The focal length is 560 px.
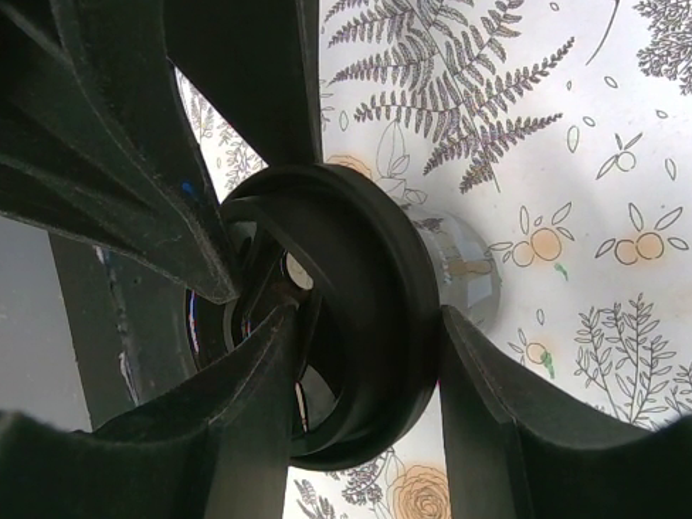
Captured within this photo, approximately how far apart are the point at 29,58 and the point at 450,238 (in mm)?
156

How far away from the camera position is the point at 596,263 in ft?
0.664

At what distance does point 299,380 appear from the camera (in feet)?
0.456

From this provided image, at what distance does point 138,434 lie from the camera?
0.068 metres

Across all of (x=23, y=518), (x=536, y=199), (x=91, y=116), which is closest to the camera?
(x=23, y=518)

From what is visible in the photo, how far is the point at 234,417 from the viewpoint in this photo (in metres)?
0.078

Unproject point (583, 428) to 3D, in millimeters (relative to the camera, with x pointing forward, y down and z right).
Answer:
(69, 22, 30)

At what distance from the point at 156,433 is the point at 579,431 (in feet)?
0.170

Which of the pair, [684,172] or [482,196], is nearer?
[684,172]

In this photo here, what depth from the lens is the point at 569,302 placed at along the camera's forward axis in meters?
0.209

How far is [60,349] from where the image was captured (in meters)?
0.410

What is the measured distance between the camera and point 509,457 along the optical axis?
6.5 centimetres

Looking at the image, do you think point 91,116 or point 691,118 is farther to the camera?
point 691,118

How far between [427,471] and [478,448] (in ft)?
0.579

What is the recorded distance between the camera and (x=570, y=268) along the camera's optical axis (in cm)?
20.8

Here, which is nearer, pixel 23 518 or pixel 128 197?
pixel 23 518

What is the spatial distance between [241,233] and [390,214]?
0.143 ft

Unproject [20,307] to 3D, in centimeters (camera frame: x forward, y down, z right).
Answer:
(44.0, 3.6, -25.0)

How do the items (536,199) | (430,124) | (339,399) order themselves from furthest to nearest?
1. (430,124)
2. (536,199)
3. (339,399)

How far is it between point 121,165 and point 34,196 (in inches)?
1.23

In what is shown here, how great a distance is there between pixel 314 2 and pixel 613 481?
0.135 meters

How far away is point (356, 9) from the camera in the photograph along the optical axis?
0.256 meters

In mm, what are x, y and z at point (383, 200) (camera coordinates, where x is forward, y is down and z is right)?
(142, -15, 10)
